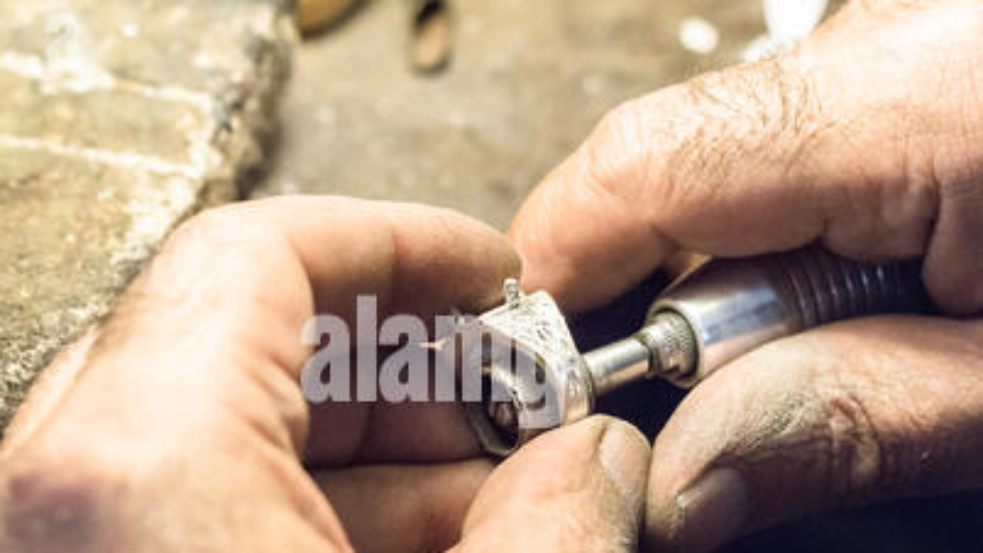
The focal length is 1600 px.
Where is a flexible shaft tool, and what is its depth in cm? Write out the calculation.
Pixel: (671, 334)
Edge pixels: (465, 392), (915, 265)
Span in pixels = √((915 − 465)² + (392 − 265)²) = 468 px
Real span ≈ 7.3 cm
Depth = focal length × real span ÷ span in pixels = 1600 × 7.3 ÷ 468 = 25.0 cm
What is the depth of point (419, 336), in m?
0.249
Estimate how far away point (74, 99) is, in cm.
30.7
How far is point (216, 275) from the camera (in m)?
0.204
